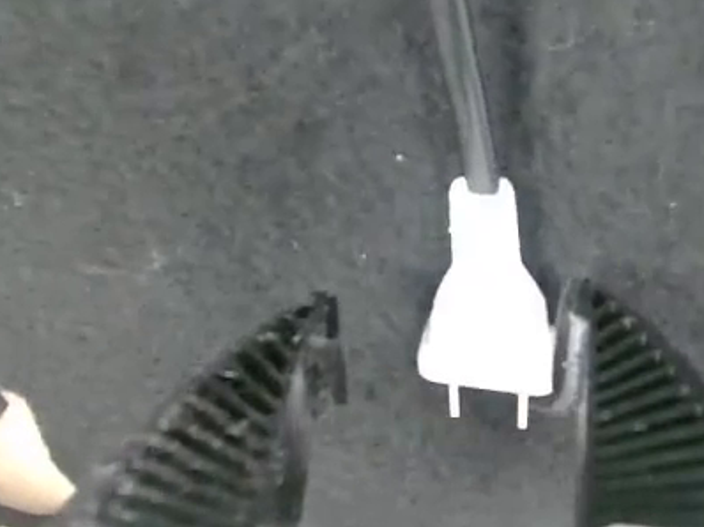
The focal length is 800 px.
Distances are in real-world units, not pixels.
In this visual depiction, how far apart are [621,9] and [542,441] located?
0.285 feet

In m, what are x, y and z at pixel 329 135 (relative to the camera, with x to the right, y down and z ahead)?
(-0.004, -0.021, 0.128)

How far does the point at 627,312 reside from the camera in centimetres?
12.0

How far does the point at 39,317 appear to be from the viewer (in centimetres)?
16.4

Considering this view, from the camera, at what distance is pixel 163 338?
161mm

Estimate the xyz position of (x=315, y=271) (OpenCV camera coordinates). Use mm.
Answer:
(-6, 1, 144)

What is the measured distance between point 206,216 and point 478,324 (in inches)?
2.00

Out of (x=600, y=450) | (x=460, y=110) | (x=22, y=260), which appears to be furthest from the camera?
(x=22, y=260)

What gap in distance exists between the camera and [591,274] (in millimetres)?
134

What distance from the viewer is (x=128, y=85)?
0.427 feet

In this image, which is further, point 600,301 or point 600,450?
point 600,301

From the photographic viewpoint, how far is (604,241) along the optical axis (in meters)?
0.130

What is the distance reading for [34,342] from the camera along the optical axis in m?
0.168

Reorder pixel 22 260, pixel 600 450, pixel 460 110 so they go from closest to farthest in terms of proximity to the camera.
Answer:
pixel 600 450, pixel 460 110, pixel 22 260

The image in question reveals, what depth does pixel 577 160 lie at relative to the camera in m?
0.123

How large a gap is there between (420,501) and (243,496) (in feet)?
0.293

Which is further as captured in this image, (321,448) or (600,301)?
(321,448)

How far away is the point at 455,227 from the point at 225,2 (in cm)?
5.0

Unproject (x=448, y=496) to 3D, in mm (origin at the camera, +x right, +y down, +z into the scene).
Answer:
(20, 49, 173)

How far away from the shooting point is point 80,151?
139 mm

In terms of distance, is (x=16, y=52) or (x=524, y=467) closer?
(x=16, y=52)

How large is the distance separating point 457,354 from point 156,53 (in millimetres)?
69

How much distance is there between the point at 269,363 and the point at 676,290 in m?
0.069
